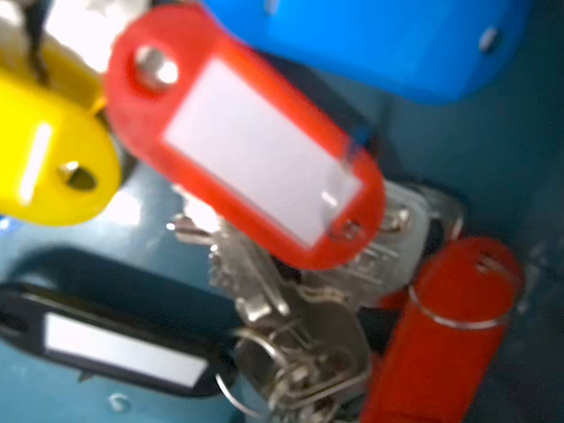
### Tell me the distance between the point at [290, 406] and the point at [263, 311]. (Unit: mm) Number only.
19

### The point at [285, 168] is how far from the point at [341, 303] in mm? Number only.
28

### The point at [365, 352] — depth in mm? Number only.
76

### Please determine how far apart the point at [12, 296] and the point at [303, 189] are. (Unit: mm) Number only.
53

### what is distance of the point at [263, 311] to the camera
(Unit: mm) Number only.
73

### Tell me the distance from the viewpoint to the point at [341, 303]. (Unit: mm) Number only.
74

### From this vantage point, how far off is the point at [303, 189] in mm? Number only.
60

